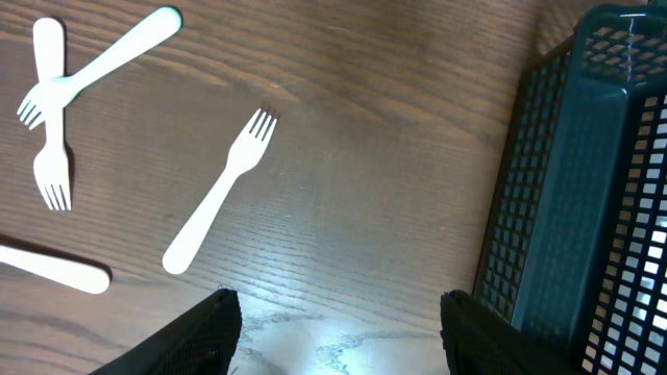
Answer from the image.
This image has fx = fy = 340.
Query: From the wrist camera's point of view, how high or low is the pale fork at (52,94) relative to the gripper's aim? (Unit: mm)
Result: 20 millimeters up
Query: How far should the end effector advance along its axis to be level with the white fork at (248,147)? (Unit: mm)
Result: 206 millimeters
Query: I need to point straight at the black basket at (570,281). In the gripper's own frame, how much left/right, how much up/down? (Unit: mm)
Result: 216 millimeters to the right, 141 millimeters down
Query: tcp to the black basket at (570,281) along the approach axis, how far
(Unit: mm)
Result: 169 millimeters
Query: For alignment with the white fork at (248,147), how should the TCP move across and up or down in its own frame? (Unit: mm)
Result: 75 millimeters to the left, 25 millimeters down
